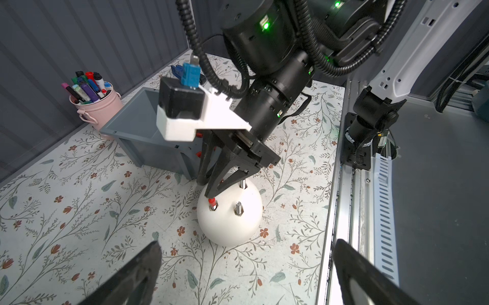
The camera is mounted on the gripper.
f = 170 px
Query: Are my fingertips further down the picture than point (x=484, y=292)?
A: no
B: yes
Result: A
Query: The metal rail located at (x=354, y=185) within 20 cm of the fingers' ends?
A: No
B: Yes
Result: A
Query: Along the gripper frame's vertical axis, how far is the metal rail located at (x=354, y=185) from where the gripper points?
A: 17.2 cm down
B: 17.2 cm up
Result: A
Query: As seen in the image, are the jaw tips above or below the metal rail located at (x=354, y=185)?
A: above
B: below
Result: B
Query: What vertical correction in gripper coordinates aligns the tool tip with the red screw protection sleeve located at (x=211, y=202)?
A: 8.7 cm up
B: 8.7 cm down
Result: B
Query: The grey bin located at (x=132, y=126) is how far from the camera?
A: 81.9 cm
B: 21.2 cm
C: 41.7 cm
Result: C
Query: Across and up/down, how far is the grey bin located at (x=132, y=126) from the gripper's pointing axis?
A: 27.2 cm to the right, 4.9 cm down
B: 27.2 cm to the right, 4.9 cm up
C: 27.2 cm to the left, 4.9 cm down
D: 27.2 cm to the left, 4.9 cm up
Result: C
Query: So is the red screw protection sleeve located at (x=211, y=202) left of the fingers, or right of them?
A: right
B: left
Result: B
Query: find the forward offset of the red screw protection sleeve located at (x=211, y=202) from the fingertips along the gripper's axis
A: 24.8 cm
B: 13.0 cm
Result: B
